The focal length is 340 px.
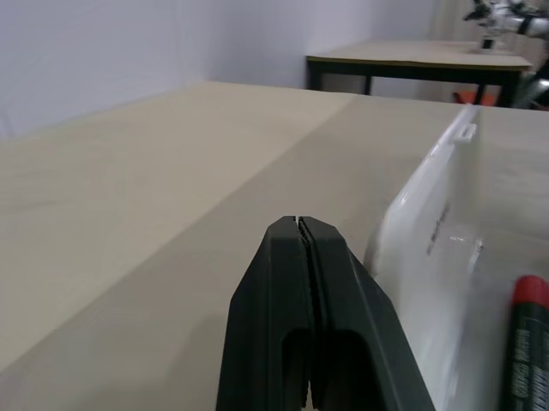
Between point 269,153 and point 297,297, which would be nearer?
point 297,297

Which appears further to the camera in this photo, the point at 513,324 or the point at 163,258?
the point at 163,258

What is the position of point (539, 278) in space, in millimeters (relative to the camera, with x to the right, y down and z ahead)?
(145, 39, 182)

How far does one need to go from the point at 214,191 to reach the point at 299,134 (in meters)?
0.191

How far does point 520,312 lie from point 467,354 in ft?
0.119

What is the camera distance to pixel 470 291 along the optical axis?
0.617ft

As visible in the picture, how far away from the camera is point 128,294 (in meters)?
0.202

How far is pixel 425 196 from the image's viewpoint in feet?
0.373

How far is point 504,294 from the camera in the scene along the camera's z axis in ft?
0.611

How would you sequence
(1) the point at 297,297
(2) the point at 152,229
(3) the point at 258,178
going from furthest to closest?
(3) the point at 258,178
(2) the point at 152,229
(1) the point at 297,297

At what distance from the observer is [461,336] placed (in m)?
0.164

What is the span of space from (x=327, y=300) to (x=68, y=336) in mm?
167

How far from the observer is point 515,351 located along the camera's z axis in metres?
0.150

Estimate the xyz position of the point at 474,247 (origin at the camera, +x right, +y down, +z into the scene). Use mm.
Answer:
(131, 26, 219)

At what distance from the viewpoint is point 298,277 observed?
0.065 m

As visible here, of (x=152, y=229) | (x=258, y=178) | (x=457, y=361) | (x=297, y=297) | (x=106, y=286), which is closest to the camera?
(x=297, y=297)

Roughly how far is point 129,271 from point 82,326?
4.8 centimetres

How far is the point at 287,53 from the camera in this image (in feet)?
3.159

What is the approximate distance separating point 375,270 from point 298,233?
1.50 inches

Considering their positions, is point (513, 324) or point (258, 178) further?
point (258, 178)

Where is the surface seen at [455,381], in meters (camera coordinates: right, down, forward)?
(0.080, 0.076, 0.146)

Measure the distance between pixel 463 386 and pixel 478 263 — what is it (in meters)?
0.089

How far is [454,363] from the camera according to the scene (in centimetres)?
15.3
